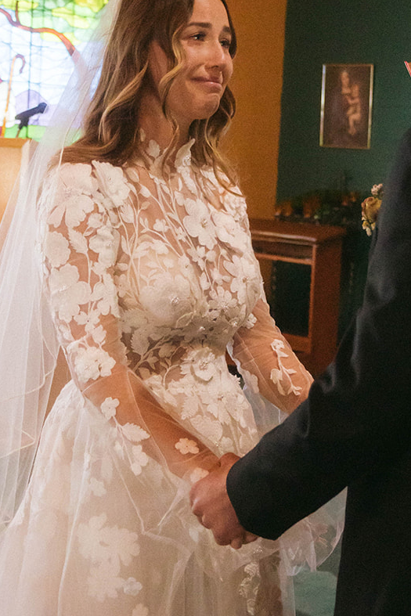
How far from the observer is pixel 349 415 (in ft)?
4.46

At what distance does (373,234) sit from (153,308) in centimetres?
448

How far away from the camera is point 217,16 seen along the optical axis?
2043mm

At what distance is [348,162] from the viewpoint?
7.81 m

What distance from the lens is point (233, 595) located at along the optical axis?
6.36 feet

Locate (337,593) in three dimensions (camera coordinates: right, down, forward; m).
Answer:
(0.19, 0.41, 1.48)

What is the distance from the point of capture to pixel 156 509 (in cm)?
186

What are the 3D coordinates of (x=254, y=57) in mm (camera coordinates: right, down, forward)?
(404, -2088, 8251)

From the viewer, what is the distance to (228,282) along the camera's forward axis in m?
2.08

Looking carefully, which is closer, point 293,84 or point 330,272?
point 330,272

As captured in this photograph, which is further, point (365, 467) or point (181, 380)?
point (181, 380)

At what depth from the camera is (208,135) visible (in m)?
2.26

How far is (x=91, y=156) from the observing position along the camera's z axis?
1.96 metres

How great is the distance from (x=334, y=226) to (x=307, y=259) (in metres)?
0.45

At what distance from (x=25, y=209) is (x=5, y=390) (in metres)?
0.37

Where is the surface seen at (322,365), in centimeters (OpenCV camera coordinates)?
(83, 41, 716)

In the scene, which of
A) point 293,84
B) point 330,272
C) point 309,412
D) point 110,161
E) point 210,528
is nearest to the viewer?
point 309,412

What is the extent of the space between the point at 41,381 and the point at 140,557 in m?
0.42

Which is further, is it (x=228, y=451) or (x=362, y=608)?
(x=228, y=451)

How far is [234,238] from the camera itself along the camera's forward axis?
213cm

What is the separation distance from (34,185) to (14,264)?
0.17 metres

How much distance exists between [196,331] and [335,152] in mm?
6106

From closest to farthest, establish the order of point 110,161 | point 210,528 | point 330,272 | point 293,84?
point 210,528 < point 110,161 < point 330,272 < point 293,84
